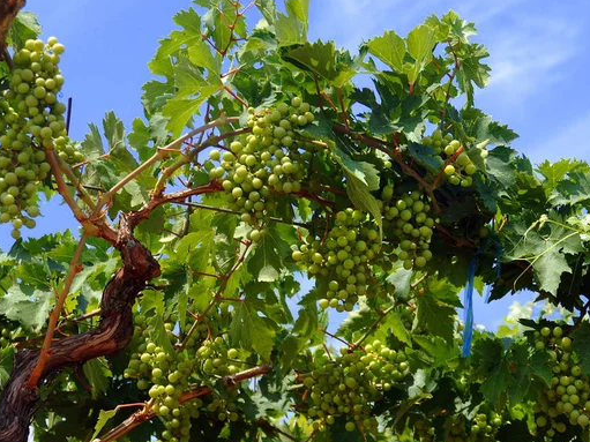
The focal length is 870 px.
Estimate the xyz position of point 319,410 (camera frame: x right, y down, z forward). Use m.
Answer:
(0.12, 0.93, 4.27)

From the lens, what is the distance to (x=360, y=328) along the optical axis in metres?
4.39

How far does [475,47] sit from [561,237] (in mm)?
848

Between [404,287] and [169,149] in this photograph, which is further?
[404,287]

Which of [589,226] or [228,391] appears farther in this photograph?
[228,391]

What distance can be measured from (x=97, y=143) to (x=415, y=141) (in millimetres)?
1429

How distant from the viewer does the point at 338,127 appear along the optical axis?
10.5 ft

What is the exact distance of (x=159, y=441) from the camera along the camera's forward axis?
4686 mm

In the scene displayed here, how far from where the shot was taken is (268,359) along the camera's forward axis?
370cm

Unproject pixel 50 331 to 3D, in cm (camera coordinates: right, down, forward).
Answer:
(-92, 42, 328)

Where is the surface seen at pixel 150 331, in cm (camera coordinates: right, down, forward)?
(-65, 50, 388)

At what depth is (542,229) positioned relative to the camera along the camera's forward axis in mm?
3412

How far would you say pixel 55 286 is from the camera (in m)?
3.91

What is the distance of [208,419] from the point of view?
466 cm

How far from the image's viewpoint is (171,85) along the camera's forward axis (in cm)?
378

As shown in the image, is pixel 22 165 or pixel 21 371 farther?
pixel 21 371

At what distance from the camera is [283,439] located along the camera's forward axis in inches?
195

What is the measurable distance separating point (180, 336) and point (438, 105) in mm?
1791

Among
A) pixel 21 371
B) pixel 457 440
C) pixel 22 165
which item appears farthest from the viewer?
pixel 457 440

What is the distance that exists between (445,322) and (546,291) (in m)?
0.53

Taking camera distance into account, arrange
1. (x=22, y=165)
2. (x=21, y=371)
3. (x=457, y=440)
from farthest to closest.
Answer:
(x=457, y=440), (x=21, y=371), (x=22, y=165)

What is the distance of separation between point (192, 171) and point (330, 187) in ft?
2.67

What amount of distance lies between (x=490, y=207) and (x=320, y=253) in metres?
0.66
